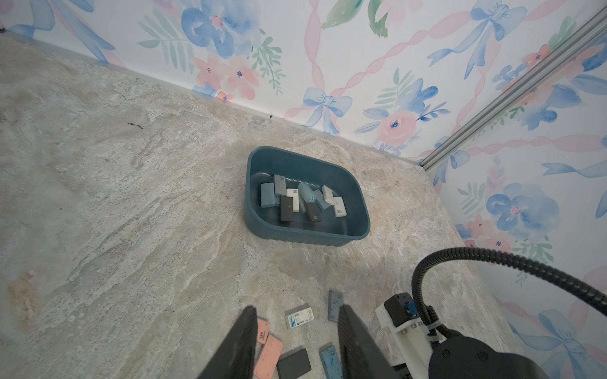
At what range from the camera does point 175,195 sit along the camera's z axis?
344 millimetres

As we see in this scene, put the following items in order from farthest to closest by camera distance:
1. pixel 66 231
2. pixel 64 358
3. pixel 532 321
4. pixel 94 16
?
pixel 532 321
pixel 94 16
pixel 66 231
pixel 64 358

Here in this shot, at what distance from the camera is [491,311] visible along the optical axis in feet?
1.761

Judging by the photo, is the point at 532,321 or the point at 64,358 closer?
the point at 64,358

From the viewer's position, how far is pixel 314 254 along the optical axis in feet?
1.307

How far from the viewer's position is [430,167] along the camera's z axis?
83.5 cm

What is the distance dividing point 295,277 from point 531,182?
705 mm

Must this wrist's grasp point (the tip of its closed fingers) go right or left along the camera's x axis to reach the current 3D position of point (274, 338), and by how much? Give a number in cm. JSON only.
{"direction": "left", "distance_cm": 3.4}

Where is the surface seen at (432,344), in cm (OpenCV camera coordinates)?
(14.7, 15.6, 23.4)

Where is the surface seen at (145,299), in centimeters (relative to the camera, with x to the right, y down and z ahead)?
(-18.8, 12.3, 26.1)

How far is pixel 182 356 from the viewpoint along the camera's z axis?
9.78 inches

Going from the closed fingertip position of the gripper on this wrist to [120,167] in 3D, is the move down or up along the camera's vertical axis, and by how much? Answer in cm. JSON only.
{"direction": "up", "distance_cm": 8.7}

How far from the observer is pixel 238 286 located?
31.4 centimetres

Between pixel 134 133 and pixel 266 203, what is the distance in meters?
0.254

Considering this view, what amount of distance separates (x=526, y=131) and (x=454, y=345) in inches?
28.62

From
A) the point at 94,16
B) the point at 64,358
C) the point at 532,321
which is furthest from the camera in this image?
the point at 532,321

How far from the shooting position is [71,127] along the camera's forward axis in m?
0.330

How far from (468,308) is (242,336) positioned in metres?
0.639

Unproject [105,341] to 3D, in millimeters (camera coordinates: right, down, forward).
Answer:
(-209, 150, 228)

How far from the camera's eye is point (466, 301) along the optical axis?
51.9 cm

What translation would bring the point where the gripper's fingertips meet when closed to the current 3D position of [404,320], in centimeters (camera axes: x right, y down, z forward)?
(13.1, 9.9, 16.9)

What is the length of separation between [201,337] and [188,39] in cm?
50.5

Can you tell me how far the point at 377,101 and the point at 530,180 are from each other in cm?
46.7

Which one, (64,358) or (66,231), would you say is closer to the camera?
(64,358)

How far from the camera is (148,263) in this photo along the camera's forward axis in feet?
0.920

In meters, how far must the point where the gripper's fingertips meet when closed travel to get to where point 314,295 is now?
0.286
